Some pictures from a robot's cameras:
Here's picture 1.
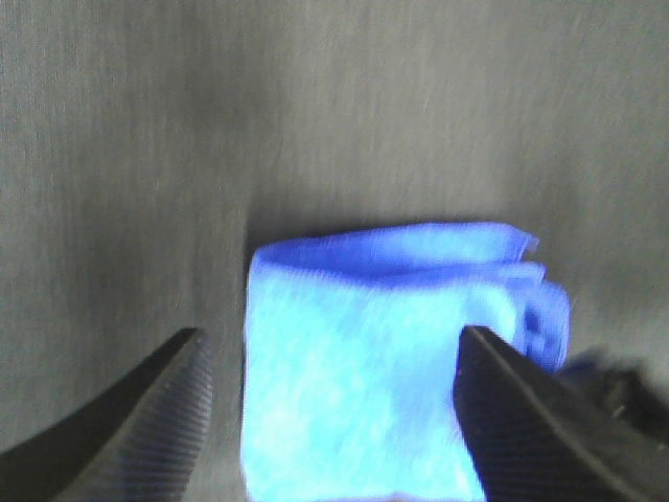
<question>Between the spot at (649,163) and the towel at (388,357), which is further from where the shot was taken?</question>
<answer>the spot at (649,163)</answer>
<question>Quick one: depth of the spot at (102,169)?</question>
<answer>9.3 inches</answer>
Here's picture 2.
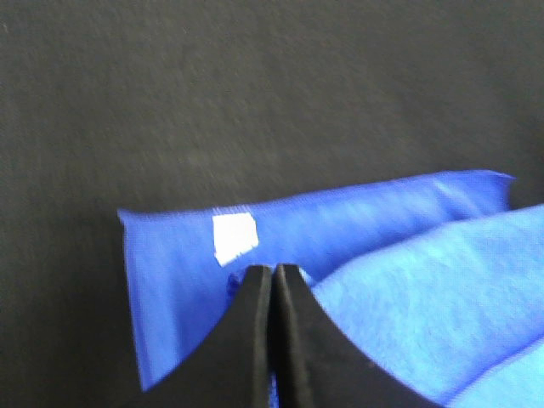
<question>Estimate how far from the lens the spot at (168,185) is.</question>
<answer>10.8 inches</answer>
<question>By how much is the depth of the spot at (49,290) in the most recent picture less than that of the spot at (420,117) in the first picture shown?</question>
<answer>2.7 inches</answer>
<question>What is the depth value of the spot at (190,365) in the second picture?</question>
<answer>2.8 inches</answer>
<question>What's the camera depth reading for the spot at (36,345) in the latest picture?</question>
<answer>8.1 inches</answer>
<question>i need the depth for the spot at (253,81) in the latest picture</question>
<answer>13.1 inches</answer>
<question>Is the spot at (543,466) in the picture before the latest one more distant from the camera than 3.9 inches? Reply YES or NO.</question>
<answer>NO</answer>
